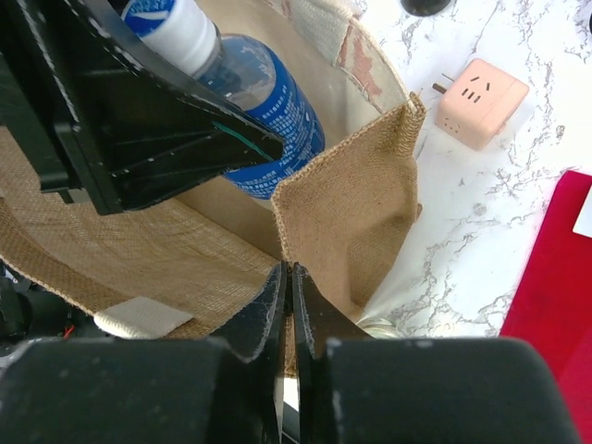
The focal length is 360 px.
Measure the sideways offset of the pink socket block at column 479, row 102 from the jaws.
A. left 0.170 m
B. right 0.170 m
B
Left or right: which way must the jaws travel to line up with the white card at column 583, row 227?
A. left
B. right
B
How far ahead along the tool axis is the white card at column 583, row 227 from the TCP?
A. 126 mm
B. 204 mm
A
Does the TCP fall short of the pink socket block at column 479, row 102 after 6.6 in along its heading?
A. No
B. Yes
B
